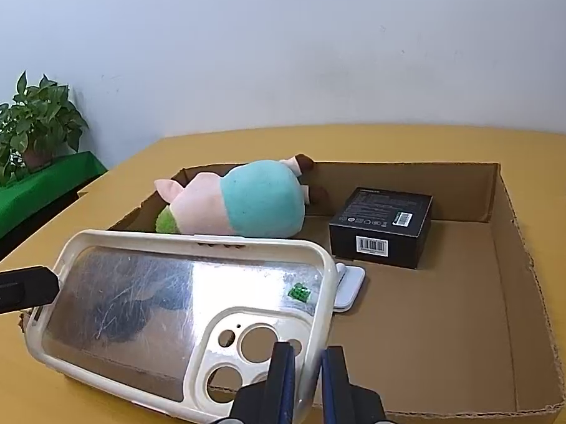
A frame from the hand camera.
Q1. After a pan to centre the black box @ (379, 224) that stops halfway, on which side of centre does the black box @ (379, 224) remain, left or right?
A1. Right.

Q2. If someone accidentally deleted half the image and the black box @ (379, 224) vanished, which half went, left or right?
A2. Right.

